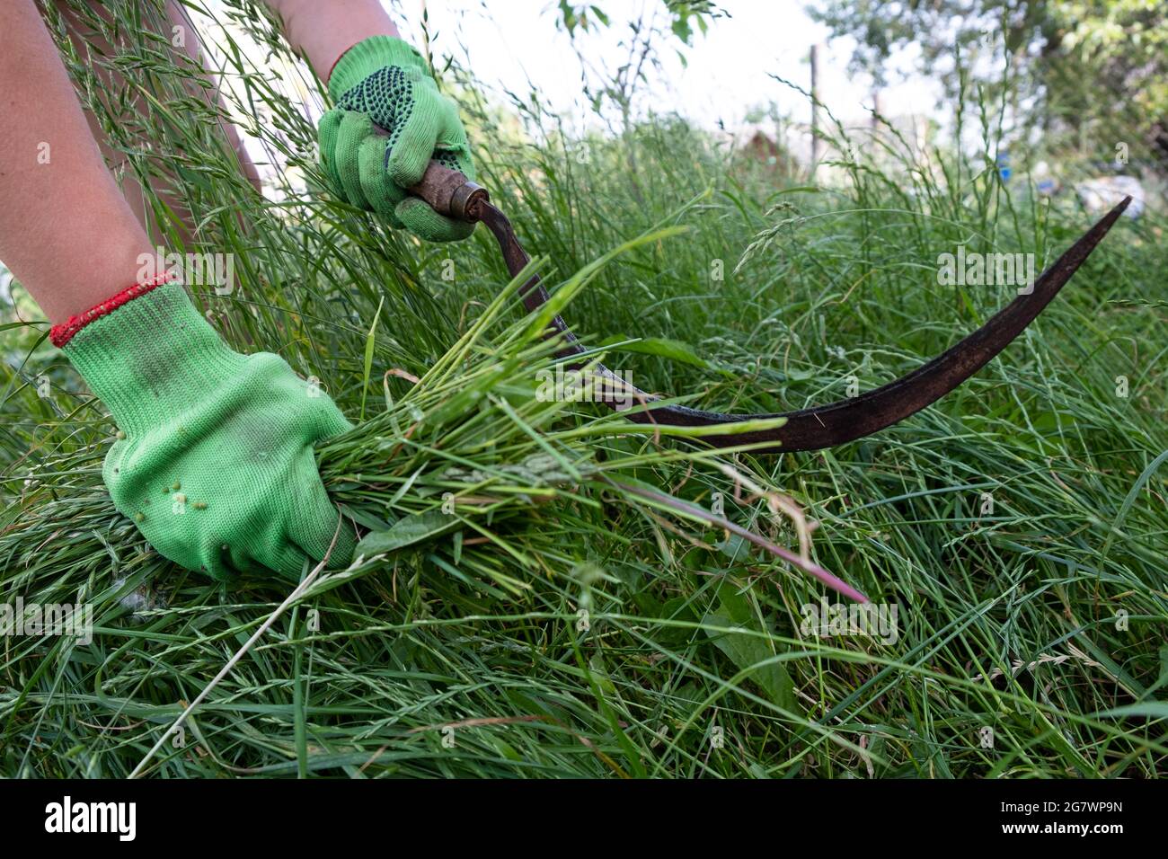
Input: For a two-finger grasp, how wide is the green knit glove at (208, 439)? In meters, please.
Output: 0.127 meters
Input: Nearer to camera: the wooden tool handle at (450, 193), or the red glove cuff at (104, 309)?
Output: the red glove cuff
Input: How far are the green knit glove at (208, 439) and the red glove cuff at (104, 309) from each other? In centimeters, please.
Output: 9.5 centimeters
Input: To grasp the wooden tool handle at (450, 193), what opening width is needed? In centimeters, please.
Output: 3.2 centimeters
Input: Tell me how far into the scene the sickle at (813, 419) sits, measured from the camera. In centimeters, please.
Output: 63.7 centimeters
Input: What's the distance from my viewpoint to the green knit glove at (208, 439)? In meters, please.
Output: 0.594 meters
